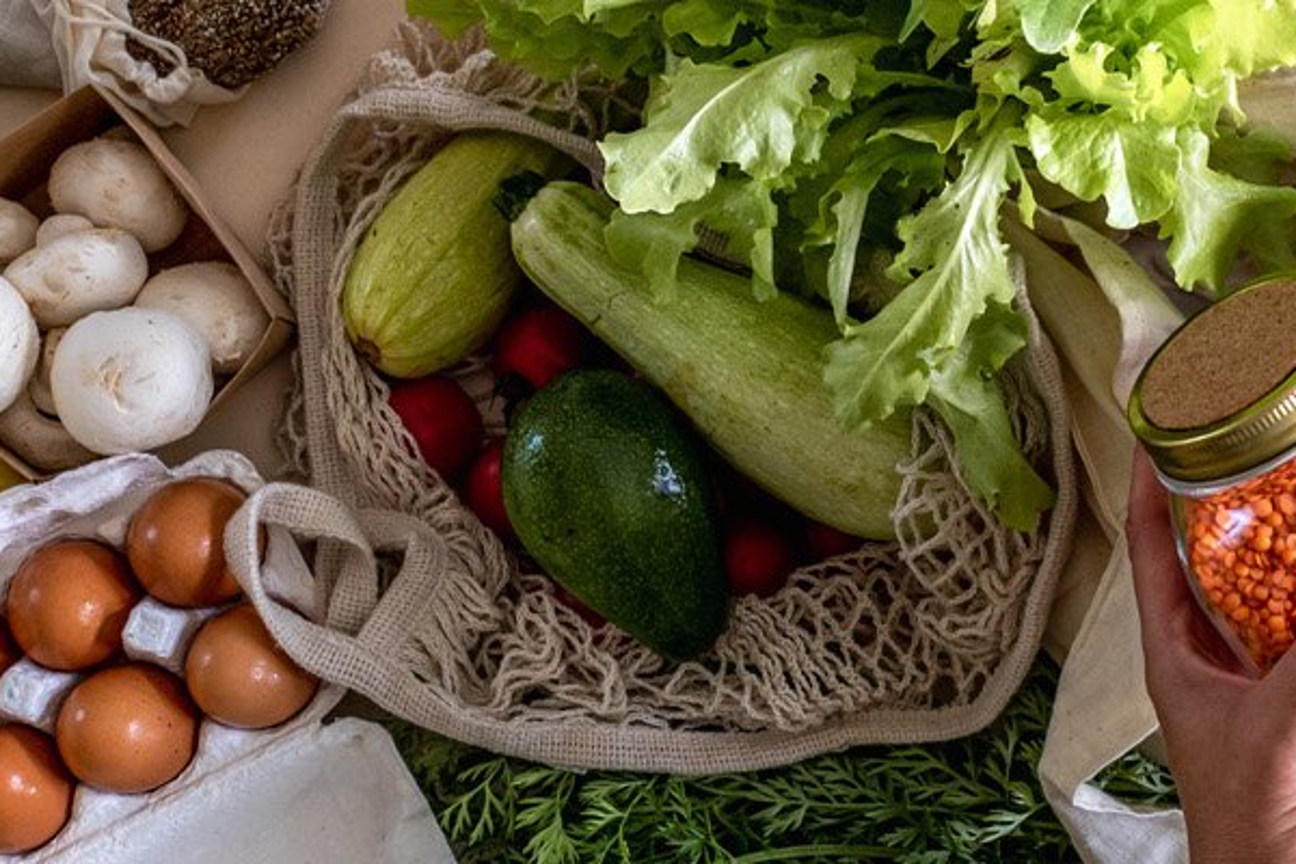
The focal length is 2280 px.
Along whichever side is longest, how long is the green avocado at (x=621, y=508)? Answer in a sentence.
The longest side of the green avocado at (x=621, y=508) is approximately 10.2 centimetres.

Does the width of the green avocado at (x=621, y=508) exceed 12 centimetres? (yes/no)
no

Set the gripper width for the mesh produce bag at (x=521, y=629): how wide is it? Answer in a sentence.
The span of the mesh produce bag at (x=521, y=629) from edge to edge is 28.0 centimetres.

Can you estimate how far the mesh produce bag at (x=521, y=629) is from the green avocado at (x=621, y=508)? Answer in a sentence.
The direct distance between the green avocado at (x=621, y=508) and the mesh produce bag at (x=521, y=629) works out to 7.3 centimetres.

